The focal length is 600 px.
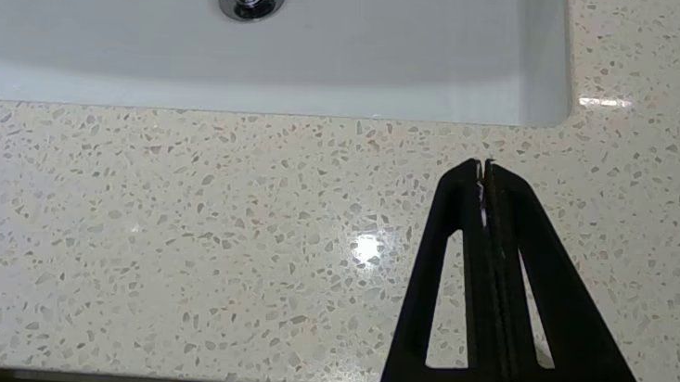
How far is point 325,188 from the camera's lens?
0.772ft

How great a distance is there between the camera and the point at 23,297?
23.6cm

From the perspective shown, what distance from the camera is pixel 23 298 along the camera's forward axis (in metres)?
0.23

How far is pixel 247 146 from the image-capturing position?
0.25 m

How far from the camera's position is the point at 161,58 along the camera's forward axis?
464 millimetres

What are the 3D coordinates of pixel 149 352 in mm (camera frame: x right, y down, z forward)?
(-63, 55, 212)

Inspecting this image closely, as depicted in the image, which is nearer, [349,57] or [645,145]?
[645,145]

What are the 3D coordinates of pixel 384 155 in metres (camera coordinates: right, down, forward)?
(0.018, -0.014, 0.237)

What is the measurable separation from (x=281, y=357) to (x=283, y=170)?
0.247 feet

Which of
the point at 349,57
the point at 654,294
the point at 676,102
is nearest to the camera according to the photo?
the point at 654,294

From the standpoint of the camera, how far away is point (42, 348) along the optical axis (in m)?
0.22

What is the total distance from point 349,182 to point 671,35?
163 millimetres

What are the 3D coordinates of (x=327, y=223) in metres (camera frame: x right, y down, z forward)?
(-0.004, 0.012, 0.226)

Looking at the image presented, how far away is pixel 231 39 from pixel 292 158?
246mm

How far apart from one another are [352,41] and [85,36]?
0.667 ft

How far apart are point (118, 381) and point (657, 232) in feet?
0.64

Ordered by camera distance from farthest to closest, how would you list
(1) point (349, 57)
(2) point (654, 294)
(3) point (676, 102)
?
(1) point (349, 57) → (3) point (676, 102) → (2) point (654, 294)

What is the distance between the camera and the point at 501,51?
394 millimetres

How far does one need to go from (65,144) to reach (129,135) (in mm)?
28

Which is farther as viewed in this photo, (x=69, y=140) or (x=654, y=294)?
(x=69, y=140)

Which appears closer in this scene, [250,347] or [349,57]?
[250,347]

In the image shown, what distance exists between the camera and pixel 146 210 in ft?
0.81

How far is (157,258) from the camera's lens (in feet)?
0.76
